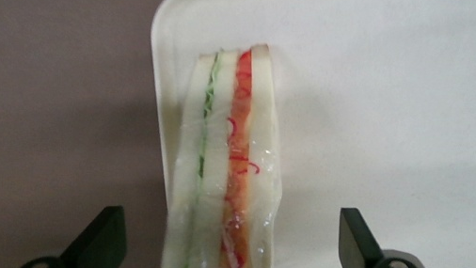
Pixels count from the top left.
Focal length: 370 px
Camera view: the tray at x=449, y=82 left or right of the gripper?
right

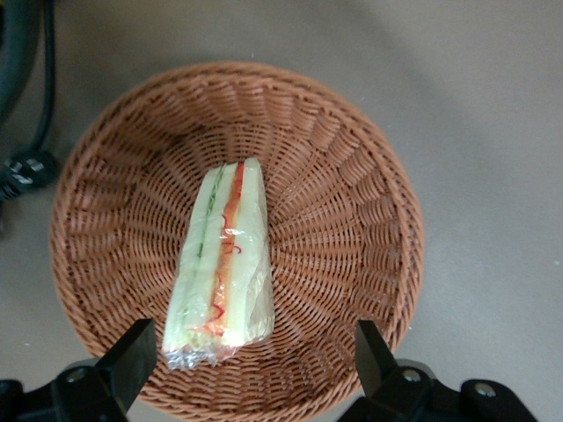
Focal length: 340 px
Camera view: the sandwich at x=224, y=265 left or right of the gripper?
left

